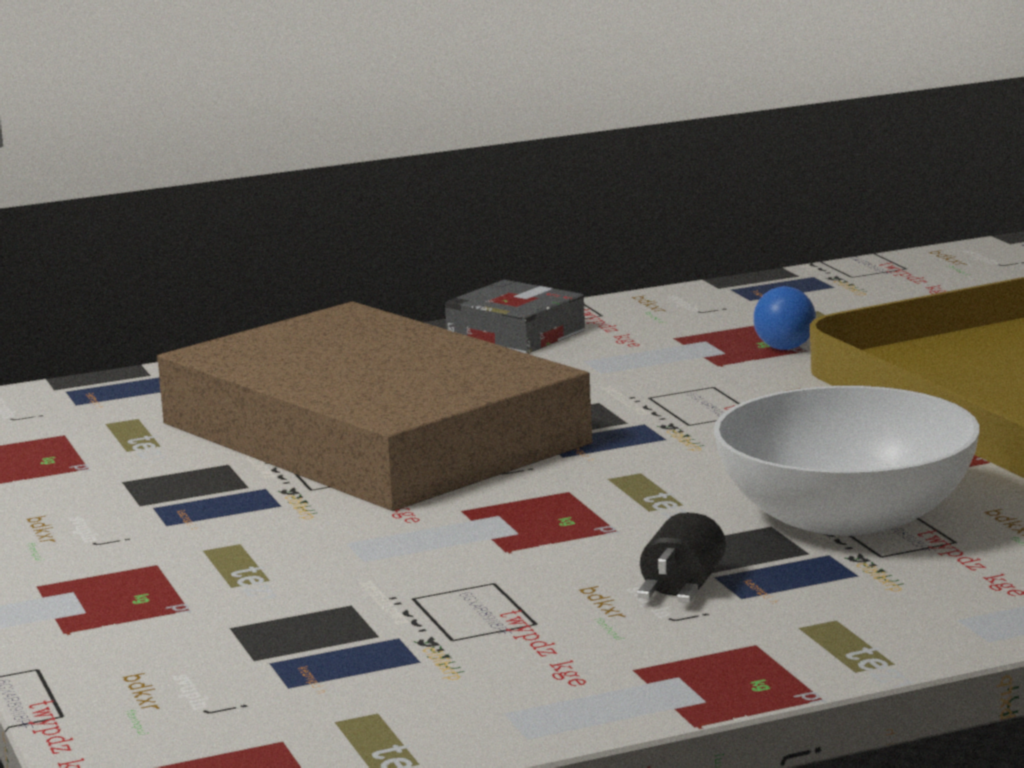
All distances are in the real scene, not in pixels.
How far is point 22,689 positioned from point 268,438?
332mm

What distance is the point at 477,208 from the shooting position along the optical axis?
5.949 m

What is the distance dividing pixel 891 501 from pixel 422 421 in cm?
28.5

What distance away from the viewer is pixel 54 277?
218.18 inches

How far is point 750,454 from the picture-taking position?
4.937 ft

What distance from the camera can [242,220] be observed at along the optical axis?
593.9cm

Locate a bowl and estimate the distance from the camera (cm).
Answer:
(846, 444), 152.7 cm

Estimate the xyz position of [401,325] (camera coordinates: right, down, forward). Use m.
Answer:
(-0.072, -0.038, 1.709)

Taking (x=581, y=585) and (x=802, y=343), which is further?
(x=802, y=343)

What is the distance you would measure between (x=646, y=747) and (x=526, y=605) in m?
0.179

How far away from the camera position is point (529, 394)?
156.8 cm

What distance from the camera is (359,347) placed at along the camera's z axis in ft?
5.468

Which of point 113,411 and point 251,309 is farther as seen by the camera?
point 251,309

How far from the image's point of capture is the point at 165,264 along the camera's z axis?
560.3 centimetres

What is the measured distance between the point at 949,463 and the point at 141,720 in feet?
1.505

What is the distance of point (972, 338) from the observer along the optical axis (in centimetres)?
177.4

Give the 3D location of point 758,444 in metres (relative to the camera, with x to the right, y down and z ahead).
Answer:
(0.143, 0.035, 1.513)

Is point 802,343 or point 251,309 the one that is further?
point 251,309
